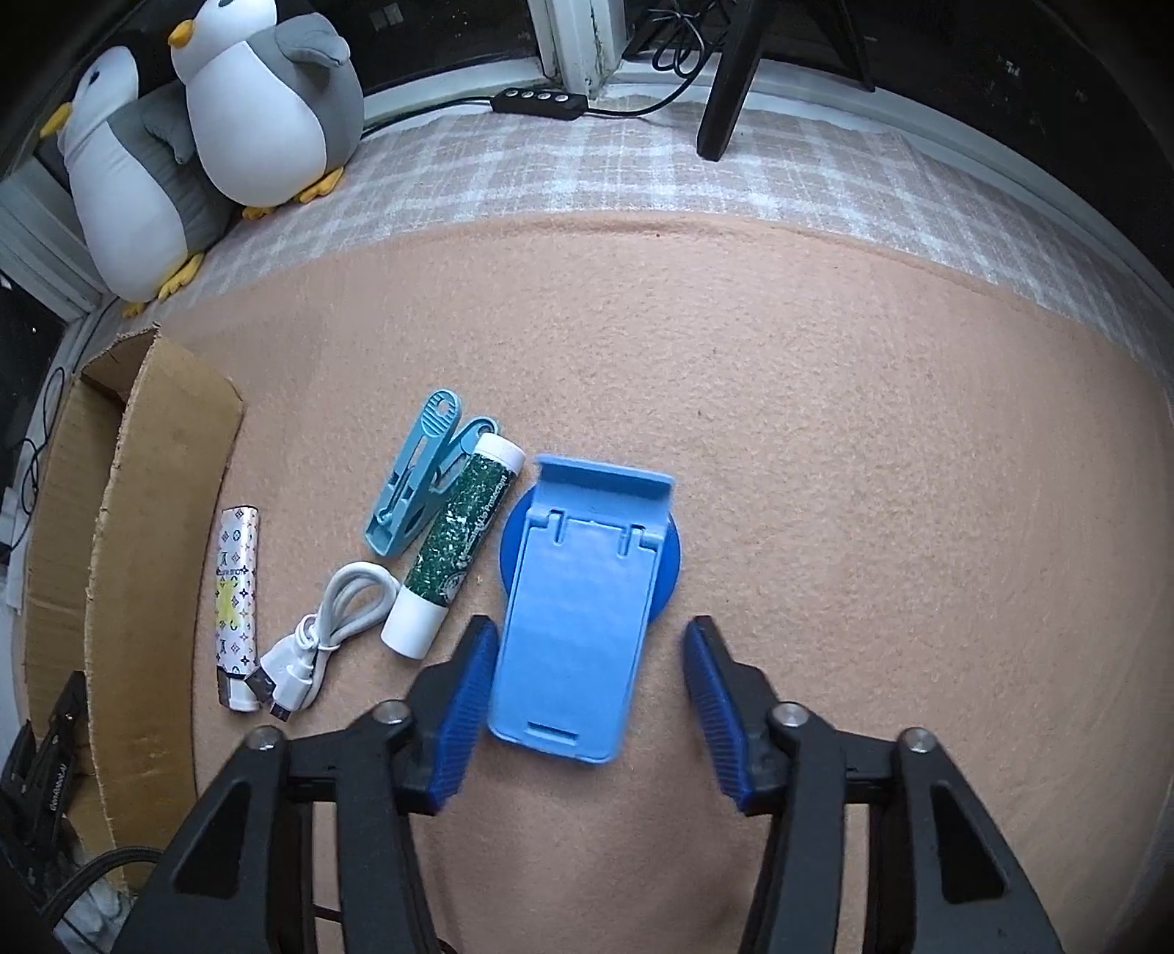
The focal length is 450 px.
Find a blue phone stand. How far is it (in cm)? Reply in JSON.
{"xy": [578, 602], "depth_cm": 11.3}
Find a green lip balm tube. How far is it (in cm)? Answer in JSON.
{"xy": [459, 549], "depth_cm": 12.6}
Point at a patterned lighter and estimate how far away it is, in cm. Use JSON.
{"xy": [235, 605], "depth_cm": 13.4}
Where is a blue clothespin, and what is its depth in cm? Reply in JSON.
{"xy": [421, 469], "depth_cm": 12.5}
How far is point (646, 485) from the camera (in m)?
0.114
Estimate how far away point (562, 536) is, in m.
0.116
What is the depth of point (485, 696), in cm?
10.4
